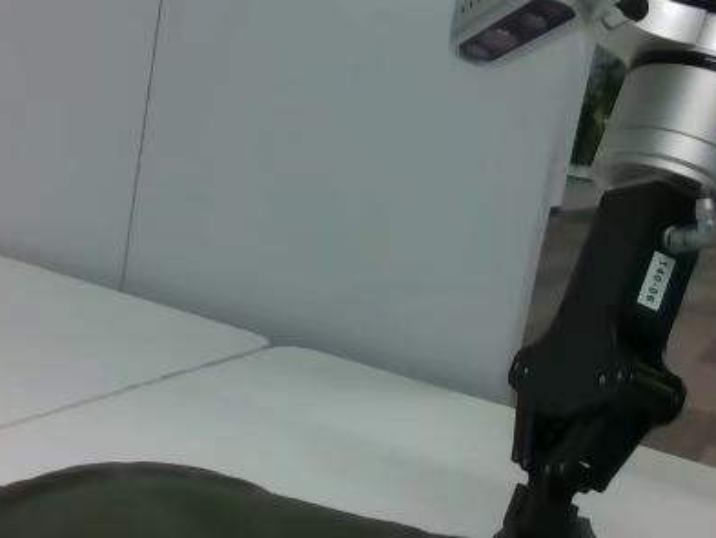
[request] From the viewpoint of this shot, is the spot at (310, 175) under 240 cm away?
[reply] yes
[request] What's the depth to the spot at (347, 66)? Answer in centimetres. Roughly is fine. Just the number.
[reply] 97
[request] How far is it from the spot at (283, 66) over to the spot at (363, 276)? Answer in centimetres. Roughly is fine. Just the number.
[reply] 20
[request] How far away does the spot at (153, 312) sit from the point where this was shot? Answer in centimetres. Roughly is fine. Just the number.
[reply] 100
